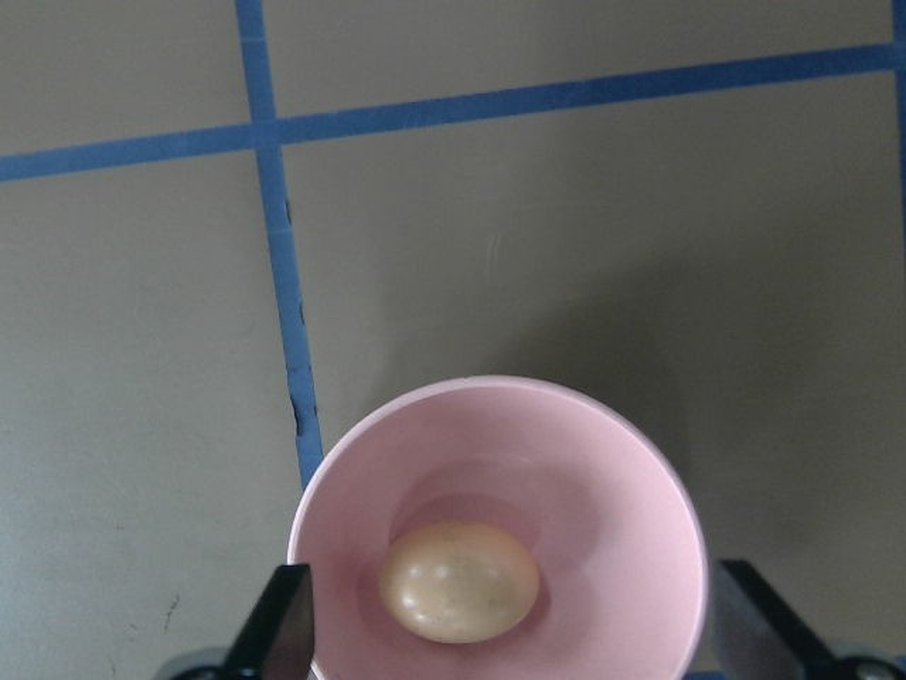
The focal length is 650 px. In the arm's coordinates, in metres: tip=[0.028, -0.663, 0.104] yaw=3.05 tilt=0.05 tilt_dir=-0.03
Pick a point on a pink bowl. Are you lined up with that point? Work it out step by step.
Pink bowl: at (517, 454)
Going straight down, the gripper lands at: (502, 464)
Error right in the picture ~ 0.007 m
Error up in the picture ~ 0.005 m
Picture right, in the arm's axes = (cos(yaw), sin(yaw)) = (cos(3.05), sin(3.05)) = (-0.996, 0.091)
Picture up, in the arm's axes = (-sin(yaw), cos(yaw)) = (-0.091, -0.996)
Move = error right * picture right + error up * picture up = 0.007 * (-0.996, 0.091) + 0.005 * (-0.091, -0.996) = (-0.007, -0.004) m
Target = tip + move = (0.028, -0.663) + (-0.007, -0.004) = (0.021, -0.667) m
Distance to move = sqrt((-0.007)**2 + (-0.004)**2) = 0.008 m
Lined up (within 0.02 m)? 0.008 < 0.02, so yes
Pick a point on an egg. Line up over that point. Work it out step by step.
Egg: at (457, 580)
Going straight down, the gripper lands at: (502, 464)
Error right in the picture ~ -0.016 m
Error up in the picture ~ -0.035 m
Picture right, in the arm's axes = (cos(yaw), sin(yaw)) = (cos(3.05), sin(3.05)) = (-0.996, 0.091)
Picture up, in the arm's axes = (-sin(yaw), cos(yaw)) = (-0.091, -0.996)
Move = error right * picture right + error up * picture up = -0.016 * (-0.996, 0.091) + (-0.035) * (-0.091, -0.996) = (0.019, 0.033) m
Target = tip + move = (0.028, -0.663) + (0.019, 0.033) = (0.047, -0.630) m
Distance to move = sqrt(0.019**2 + 0.033**2) = 0.038 m
Lined up already (within 0.02 m)? 0.038 >= 0.02, so no
